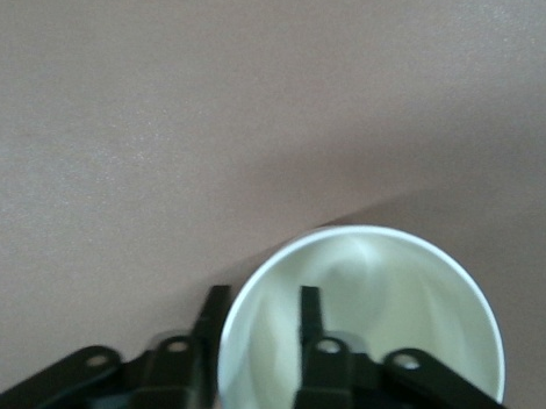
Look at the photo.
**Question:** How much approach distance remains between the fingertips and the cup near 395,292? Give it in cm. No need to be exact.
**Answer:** 2 centimeters

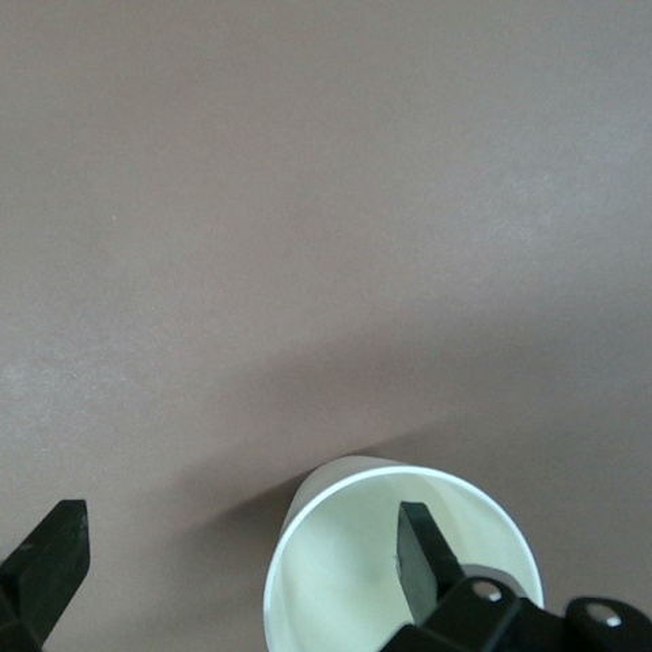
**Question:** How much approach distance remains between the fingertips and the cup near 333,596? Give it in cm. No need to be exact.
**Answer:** 5 centimeters

